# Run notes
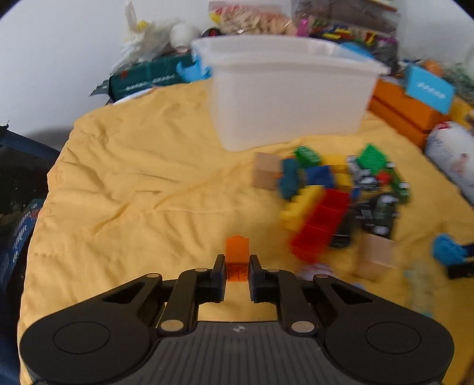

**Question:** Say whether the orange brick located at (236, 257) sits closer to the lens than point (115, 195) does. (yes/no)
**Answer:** yes

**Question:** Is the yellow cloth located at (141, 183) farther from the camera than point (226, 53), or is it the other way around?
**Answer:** yellow cloth located at (141, 183)

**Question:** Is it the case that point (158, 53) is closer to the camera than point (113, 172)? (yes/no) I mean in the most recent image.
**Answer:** no

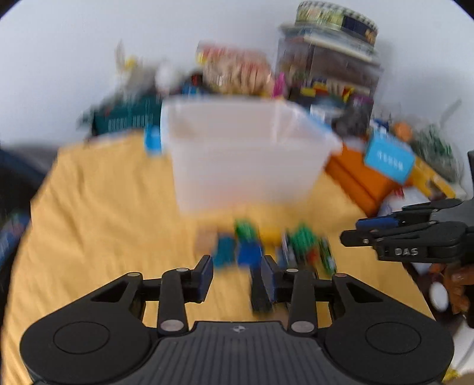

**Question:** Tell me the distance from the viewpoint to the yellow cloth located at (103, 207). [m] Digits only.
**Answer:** 0.317

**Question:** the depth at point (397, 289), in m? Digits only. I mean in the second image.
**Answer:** 0.262

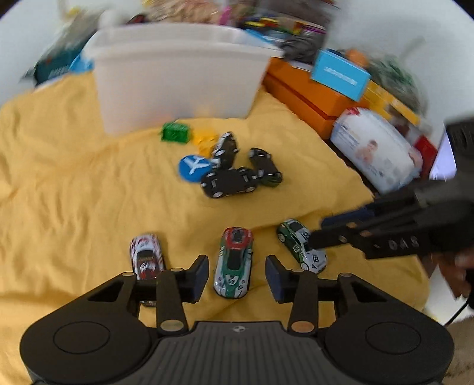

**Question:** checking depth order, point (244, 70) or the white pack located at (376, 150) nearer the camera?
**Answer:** point (244, 70)

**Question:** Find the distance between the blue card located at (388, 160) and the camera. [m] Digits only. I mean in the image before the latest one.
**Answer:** 0.329

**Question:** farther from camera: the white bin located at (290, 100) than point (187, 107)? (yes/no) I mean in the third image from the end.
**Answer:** no

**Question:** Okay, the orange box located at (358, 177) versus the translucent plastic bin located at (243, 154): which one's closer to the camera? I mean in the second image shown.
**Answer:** translucent plastic bin

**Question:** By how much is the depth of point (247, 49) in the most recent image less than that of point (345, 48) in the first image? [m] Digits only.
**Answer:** 0.048

